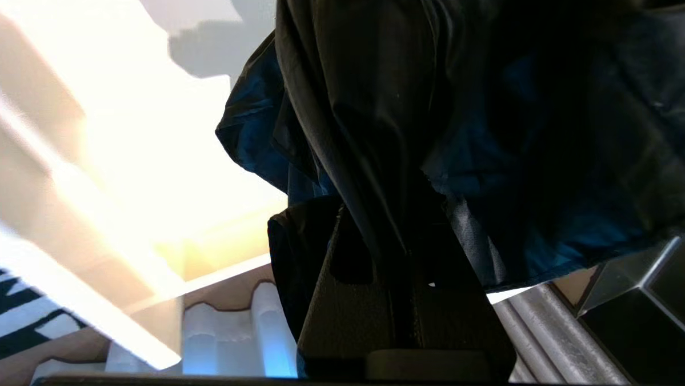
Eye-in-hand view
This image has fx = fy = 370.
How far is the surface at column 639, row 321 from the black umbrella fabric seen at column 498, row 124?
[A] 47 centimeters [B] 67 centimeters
[B]
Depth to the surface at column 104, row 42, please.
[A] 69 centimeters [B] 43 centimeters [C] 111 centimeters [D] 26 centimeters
[D]
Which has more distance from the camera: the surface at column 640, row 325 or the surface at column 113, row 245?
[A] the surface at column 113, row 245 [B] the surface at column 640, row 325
[B]
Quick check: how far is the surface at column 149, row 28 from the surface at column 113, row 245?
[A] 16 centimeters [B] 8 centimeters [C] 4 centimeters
[A]
